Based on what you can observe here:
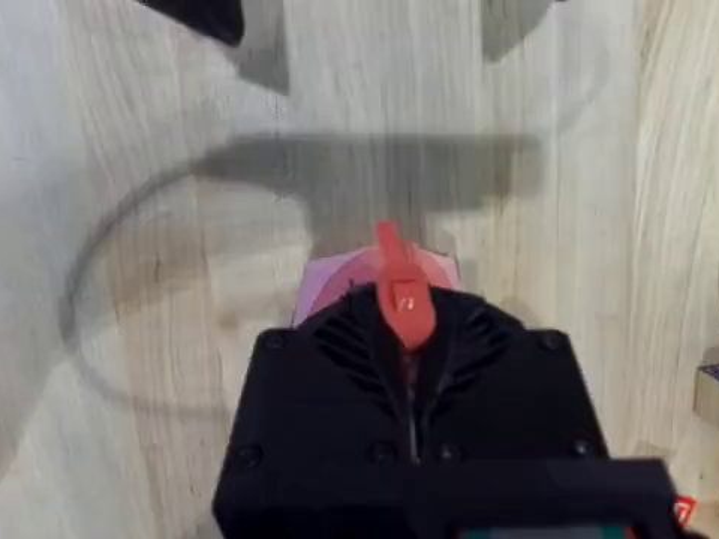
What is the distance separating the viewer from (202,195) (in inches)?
10.62

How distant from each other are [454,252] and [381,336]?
0.124m

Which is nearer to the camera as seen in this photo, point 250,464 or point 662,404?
point 250,464

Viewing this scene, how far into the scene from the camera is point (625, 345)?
0.309m

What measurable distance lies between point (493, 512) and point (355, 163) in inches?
7.78

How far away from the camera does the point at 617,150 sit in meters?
0.281

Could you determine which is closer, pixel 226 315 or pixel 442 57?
pixel 442 57

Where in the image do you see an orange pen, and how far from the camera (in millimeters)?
(396, 283), 185 millimeters

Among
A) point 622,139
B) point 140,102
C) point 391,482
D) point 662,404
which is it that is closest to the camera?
point 391,482

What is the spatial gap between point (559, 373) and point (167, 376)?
209 millimetres

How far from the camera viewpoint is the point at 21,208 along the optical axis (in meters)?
0.265

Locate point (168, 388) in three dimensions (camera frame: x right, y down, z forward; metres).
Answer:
(-0.097, 0.061, 0.291)

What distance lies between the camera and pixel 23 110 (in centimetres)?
25.5

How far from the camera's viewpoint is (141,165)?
0.868ft

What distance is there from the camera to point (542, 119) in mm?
274

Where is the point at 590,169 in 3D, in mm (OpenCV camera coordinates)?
(124, -53, 283)

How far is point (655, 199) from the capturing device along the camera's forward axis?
29.0cm

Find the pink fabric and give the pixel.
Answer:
[330, 279]

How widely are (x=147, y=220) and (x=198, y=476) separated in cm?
14.0
